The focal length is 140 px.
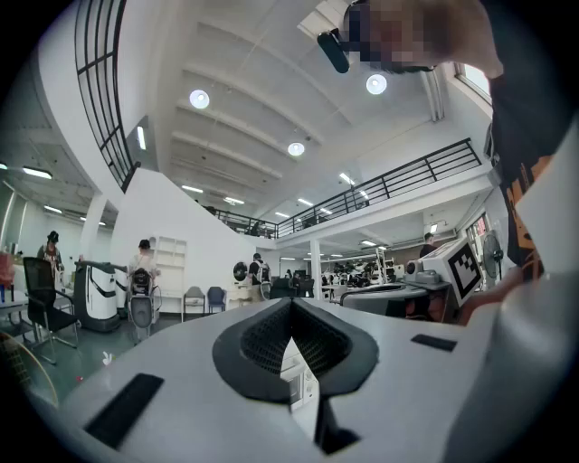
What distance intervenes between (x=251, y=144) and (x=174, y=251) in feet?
14.14

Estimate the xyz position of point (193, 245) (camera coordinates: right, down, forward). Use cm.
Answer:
(-235.4, 36.0, 291.0)

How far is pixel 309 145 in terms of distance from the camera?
4.48 meters

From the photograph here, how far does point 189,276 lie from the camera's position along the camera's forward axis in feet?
8.78

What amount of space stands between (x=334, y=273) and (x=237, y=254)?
282.3cm

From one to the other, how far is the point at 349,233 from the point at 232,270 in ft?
11.77

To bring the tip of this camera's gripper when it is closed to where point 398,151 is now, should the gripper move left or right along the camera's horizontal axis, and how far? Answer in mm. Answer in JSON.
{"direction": "right", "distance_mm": 3055}

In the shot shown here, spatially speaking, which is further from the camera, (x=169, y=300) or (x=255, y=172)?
(x=255, y=172)

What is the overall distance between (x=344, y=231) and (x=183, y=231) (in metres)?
4.21

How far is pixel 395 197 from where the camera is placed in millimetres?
2659

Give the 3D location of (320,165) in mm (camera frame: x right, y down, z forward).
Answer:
(1163, -2480, 4767)

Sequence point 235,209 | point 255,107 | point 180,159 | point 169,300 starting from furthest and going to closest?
point 235,209 → point 180,159 → point 255,107 → point 169,300

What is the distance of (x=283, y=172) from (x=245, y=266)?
4.33 metres

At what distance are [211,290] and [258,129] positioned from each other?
5018 millimetres

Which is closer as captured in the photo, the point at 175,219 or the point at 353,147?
the point at 175,219

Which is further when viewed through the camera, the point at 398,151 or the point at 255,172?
the point at 255,172

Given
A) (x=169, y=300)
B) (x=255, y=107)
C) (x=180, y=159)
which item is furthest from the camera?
(x=180, y=159)

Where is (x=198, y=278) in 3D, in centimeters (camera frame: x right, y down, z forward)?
(-217.5, 115.4, 280.2)

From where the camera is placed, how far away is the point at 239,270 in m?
3.56

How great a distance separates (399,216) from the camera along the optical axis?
2.67 meters

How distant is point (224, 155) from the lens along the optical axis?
4.50m

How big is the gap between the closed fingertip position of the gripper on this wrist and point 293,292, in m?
1.99

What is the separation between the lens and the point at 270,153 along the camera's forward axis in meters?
4.84

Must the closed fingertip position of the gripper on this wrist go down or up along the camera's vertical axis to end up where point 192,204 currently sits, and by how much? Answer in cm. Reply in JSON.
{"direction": "up", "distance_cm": 73.8}

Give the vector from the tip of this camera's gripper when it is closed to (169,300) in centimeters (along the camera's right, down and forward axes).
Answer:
(-273.4, 153.8, 218.2)

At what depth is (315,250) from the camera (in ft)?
14.04

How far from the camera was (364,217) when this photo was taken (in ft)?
10.73
